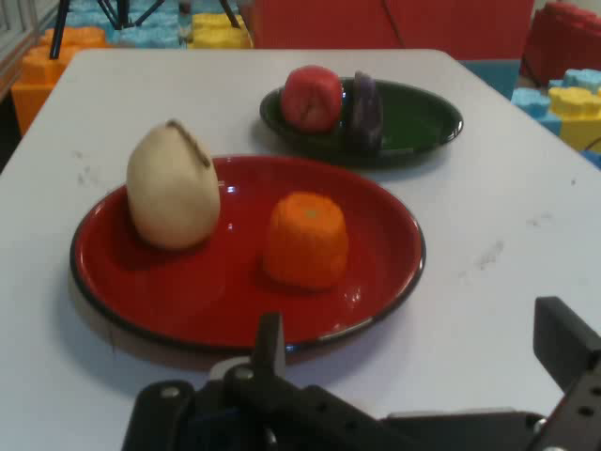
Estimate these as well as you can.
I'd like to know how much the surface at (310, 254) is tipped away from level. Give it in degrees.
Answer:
Roughly 81 degrees.
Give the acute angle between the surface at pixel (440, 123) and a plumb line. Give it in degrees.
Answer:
Roughly 40 degrees.
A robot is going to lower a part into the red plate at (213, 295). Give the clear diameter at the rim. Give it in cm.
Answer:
Roughly 23 cm.
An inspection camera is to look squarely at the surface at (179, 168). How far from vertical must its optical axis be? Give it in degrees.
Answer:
Roughly 47 degrees.
